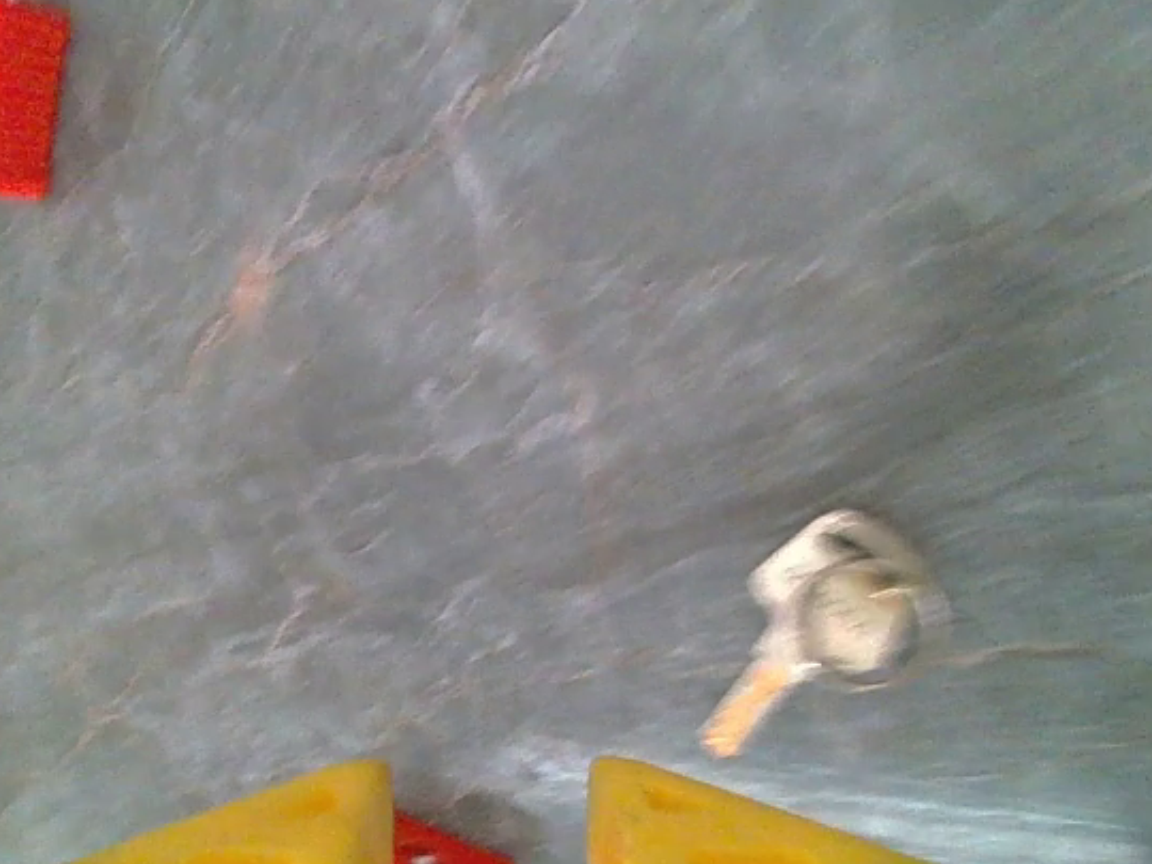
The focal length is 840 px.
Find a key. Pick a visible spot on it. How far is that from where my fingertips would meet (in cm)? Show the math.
Where the fingertips would meet: pixel (491, 797), depth ~ 9.3 cm
Key: pixel (820, 615), depth ~ 14.2 cm
Ahead = object depth - fingertip depth = 14.2 - 9.3 = 4.9 cm
Right of the fingertips ~ 5.6 cm
Down from the fingertips ~ -1.3 cm
Straight-line distance = sqrt(ahead**2 + right**2 + down**2) = sqrt(4.9**2 + 5.6**2 + (-1.3)**2) = 7.6 cm
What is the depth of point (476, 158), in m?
0.15
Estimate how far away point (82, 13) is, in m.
0.20
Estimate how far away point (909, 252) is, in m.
0.12
